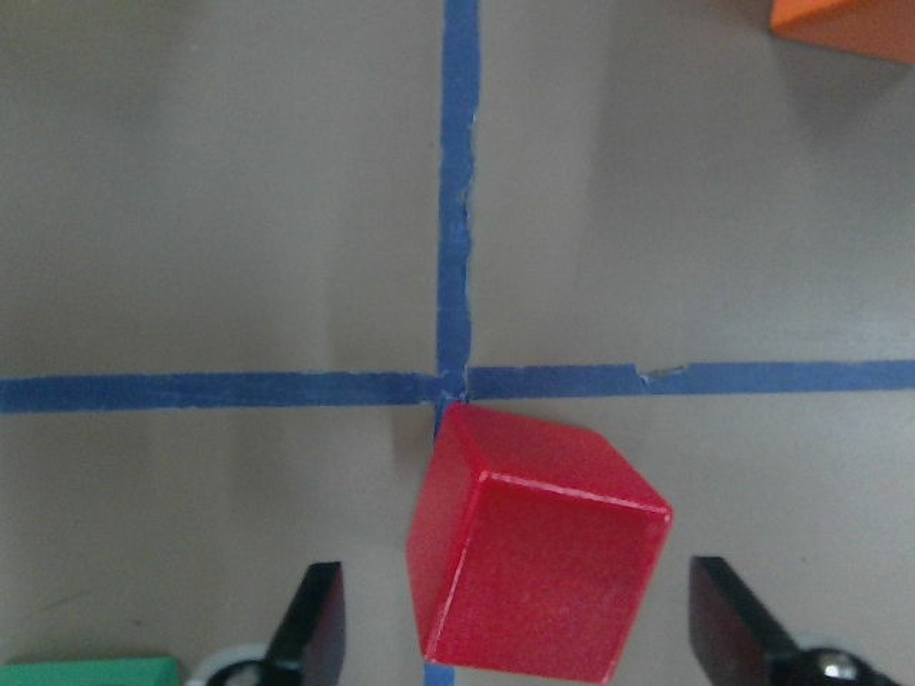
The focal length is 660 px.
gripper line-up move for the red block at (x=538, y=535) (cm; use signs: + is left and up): (-0.5, +1.7)
